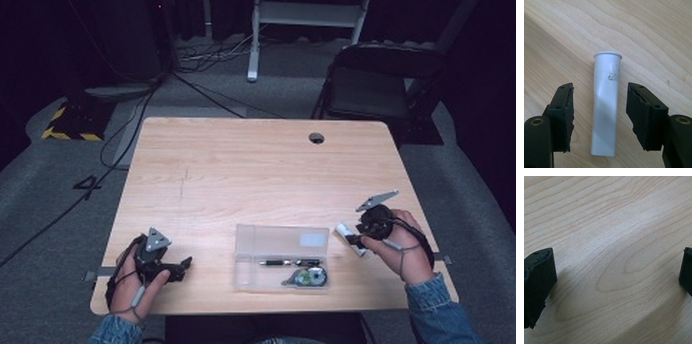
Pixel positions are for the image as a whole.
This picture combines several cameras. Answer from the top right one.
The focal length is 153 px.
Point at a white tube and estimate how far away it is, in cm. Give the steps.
Pixel: (606, 105)
Edges: (604, 155), (608, 51)
Size in pixels = √((608 - 604)² + (155 - 51)²) = 104 px
True size ≈ 8.7 cm
Distance from the camera = focal length · true size / size in pixels = 153 · 8.7 / 104 = 12.8 cm
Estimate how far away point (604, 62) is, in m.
0.133
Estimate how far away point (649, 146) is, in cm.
7.4
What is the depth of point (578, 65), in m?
0.157
